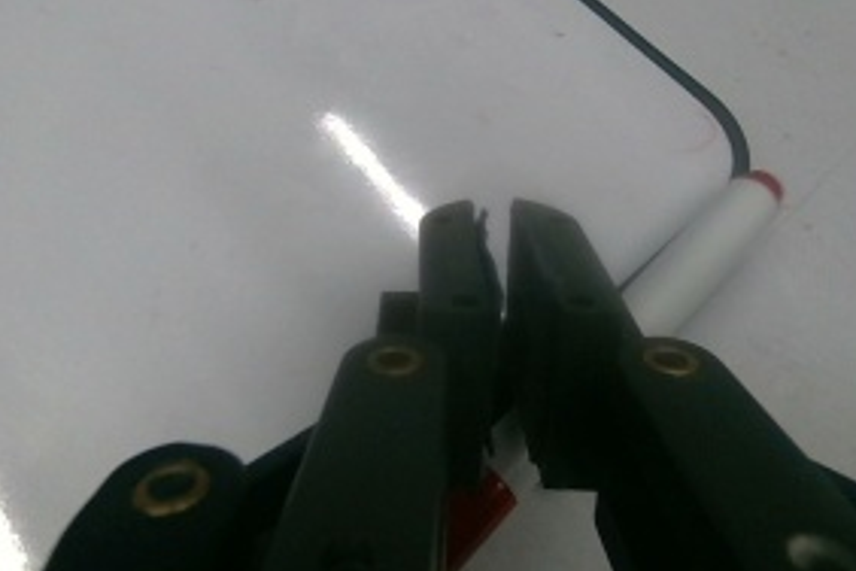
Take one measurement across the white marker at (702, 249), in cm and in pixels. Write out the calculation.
Real size ~ 1.2 cm
Opposite edges: (683, 230), (726, 273)
Size in pixels = sqrt((726 - 683)**2 + (273 - 230)**2) = 61 px
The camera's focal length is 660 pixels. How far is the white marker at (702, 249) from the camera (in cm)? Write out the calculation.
Depth = focal length * real size / size in pixels = 660 * 1.2 / 61 = 13.0 cm
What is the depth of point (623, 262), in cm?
12.4
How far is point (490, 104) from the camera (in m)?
0.137
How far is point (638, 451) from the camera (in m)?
0.066
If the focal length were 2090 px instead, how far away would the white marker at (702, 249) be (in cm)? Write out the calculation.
Depth = focal length * real size / size in pixels = 2090 * 1.2 / 61 = 41.1 cm
